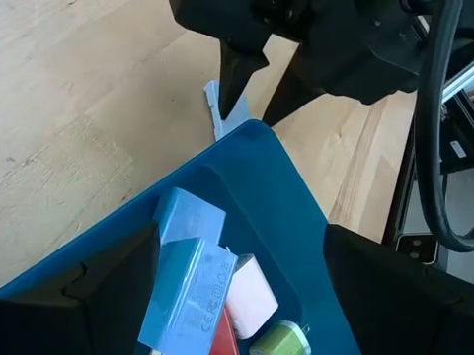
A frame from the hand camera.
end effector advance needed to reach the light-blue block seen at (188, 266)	3.5 cm.
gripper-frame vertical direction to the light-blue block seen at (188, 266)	Down.
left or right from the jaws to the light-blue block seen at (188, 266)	Left.
